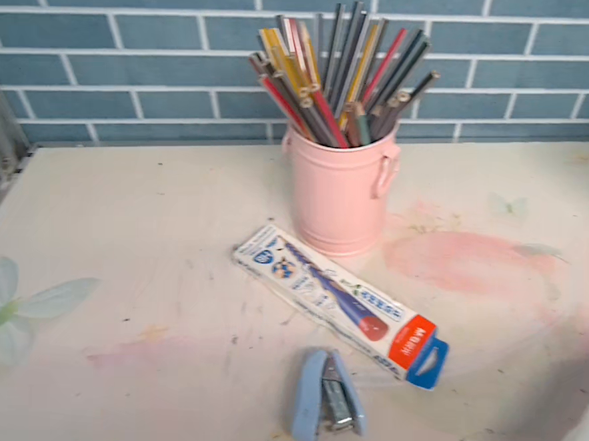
What's the pencil box's width? Tell me briefly.
=> Something like 1.8 in.
How far away from the viewer does the pencil box sit? Tell me briefly.
=> Looks like 14.0 in.
length the pencil box please
Tell me briefly.
=> My estimate is 7.9 in.
Could you figure out which of the blue stapler and the pink cup is farther away? Tell me briefly.
=> The pink cup is deeper.
